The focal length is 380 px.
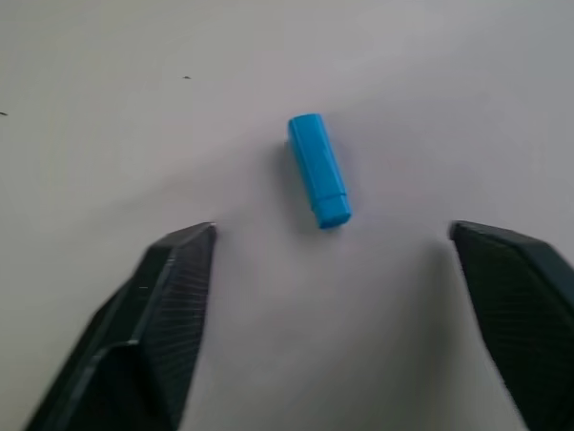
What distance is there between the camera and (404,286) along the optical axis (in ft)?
0.332

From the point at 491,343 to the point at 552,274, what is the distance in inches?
0.89

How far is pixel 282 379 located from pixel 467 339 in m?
0.047

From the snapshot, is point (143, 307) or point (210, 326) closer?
point (143, 307)

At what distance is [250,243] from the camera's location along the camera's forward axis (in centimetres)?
10.6

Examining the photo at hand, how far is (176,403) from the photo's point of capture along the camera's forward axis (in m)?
0.068

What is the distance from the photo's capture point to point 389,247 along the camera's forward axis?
10.6 cm

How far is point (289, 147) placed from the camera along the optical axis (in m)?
0.119

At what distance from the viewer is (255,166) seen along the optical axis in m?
0.115

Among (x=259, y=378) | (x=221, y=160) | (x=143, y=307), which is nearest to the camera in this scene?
(x=143, y=307)

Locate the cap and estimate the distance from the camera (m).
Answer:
[317, 169], 0.107 m

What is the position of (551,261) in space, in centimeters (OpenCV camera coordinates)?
(4.8, 0.8, 6.8)

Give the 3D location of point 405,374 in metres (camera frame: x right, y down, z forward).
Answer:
(0.028, 0.038, 0.090)

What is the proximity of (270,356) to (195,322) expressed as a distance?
2.1cm

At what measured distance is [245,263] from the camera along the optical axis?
0.103 meters

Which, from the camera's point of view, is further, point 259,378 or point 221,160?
point 221,160

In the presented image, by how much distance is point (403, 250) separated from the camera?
10.6 centimetres

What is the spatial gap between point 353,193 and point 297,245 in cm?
2.4
